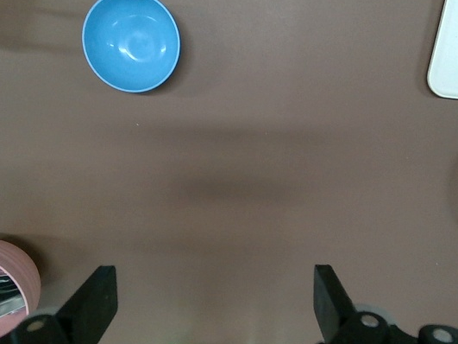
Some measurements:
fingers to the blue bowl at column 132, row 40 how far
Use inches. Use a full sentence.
Measured at the fingertips, my distance to the blue bowl at column 132, row 40 is 16.4 inches.
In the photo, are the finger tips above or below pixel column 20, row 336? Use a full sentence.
The finger tips appear above pixel column 20, row 336 in the photo.
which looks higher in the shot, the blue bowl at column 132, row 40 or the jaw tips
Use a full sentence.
The blue bowl at column 132, row 40 is higher in the shot.
